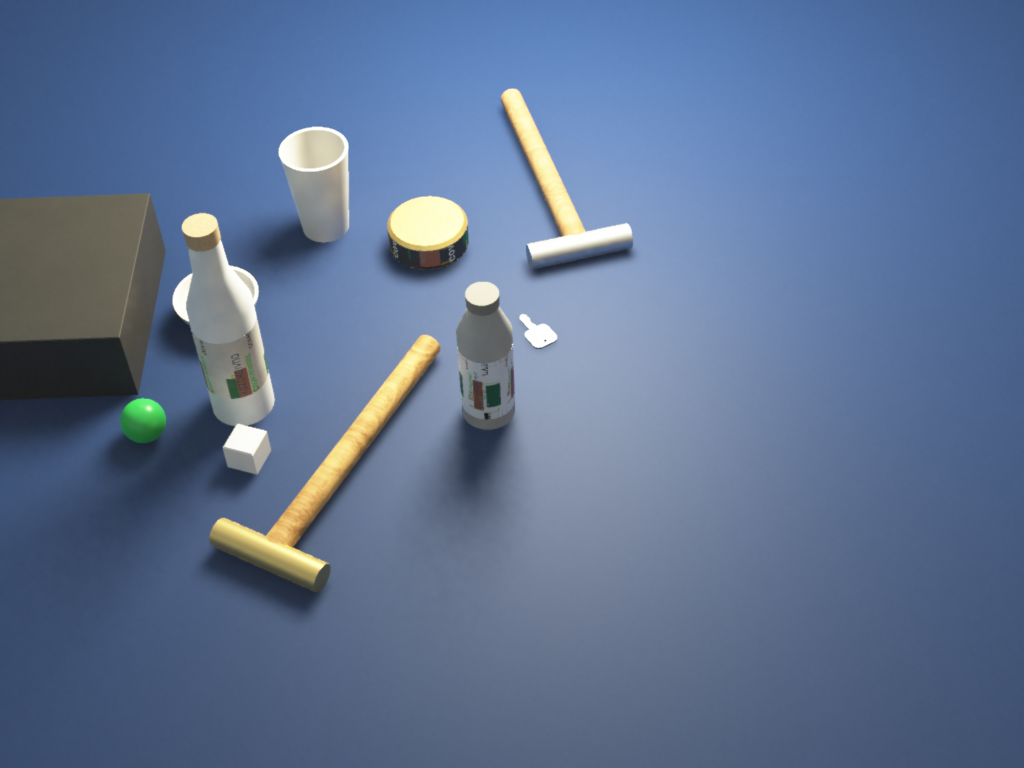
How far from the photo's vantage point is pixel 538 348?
1.449 metres

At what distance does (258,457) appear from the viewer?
1.343 metres

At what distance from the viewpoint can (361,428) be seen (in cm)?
135.3

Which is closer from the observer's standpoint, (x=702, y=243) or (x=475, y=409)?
(x=475, y=409)

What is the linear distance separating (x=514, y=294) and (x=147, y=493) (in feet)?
1.390

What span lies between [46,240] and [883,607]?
0.880 meters

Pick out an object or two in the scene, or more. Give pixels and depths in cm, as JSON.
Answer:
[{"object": "cup", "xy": [320, 185], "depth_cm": 149.5}, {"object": "hammer", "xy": [323, 483], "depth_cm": 131.2}]

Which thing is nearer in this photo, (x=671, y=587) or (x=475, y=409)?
(x=671, y=587)

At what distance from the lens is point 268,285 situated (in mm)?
1521

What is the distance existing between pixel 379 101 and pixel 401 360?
1.454 ft

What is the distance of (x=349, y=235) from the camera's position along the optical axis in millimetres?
1570

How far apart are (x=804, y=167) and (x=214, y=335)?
0.708 m

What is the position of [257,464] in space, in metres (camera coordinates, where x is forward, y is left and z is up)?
(1.345, 0.236, -0.075)

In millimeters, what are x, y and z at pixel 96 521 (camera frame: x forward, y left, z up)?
(1320, 379, -125)

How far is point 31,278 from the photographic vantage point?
4.650 ft

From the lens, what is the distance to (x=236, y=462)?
134.7cm

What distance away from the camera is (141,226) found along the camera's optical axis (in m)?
1.464
